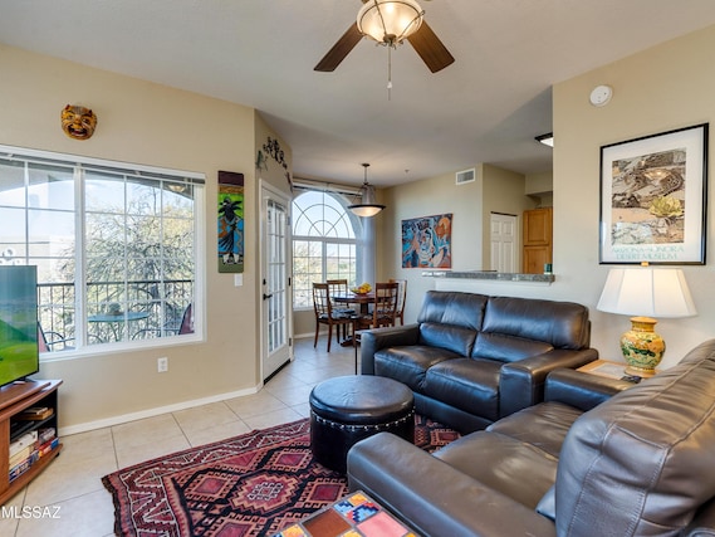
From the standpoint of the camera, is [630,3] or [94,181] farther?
[94,181]

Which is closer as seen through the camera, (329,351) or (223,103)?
(223,103)

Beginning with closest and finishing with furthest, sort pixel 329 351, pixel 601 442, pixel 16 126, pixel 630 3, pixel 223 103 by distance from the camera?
pixel 601 442 < pixel 630 3 < pixel 16 126 < pixel 223 103 < pixel 329 351

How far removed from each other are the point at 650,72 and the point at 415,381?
2.75 meters

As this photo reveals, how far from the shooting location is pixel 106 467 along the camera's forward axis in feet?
7.05

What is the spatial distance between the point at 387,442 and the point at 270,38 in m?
2.46

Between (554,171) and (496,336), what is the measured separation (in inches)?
58.1

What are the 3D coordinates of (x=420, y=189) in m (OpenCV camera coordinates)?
(1.12, -1.42, 6.36)

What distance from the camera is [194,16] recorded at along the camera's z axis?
83.0 inches

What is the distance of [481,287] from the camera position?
11.6 feet

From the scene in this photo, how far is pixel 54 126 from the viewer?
2.53 meters

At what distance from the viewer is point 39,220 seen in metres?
2.53

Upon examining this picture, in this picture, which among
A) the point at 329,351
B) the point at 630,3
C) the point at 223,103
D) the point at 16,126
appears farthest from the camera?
the point at 329,351

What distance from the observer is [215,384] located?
3.21m

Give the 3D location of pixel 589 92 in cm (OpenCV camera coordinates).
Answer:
(179, -136, 276)

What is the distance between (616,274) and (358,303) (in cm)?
347

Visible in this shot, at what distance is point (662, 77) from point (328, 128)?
111 inches

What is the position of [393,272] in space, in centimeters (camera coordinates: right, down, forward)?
(70, 7, 686)

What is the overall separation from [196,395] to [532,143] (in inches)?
184

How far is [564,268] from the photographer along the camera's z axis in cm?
292

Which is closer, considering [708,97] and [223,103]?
[708,97]

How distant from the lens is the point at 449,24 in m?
2.19

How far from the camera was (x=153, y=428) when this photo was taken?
2670 millimetres
